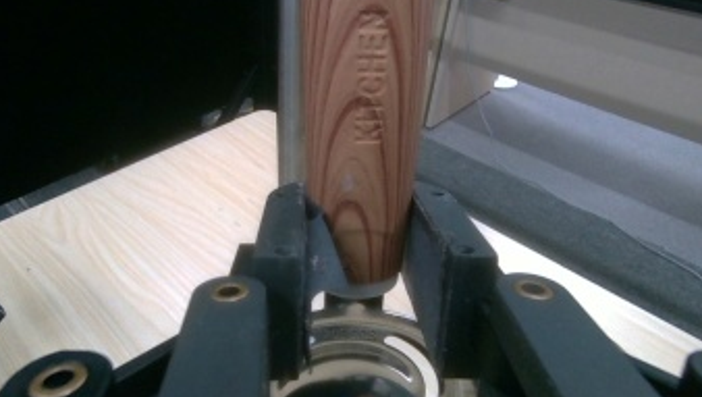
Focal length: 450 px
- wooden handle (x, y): (372, 96)
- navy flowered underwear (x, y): not in frame
